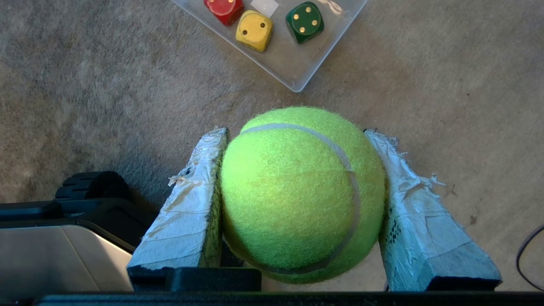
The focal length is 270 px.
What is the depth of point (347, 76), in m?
0.49
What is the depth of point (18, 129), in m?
0.53
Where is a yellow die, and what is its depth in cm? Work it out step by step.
Pixel: (256, 24)
Edge pixels: (239, 22), (270, 38)
Size in pixels = √((270 − 239)² + (38 − 22)²) = 35 px
True size ≈ 5.4 cm
Distance = focal length × true size ÷ size in pixels = 270 × 5.4 ÷ 35 = 41.7 cm
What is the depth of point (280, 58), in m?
0.49
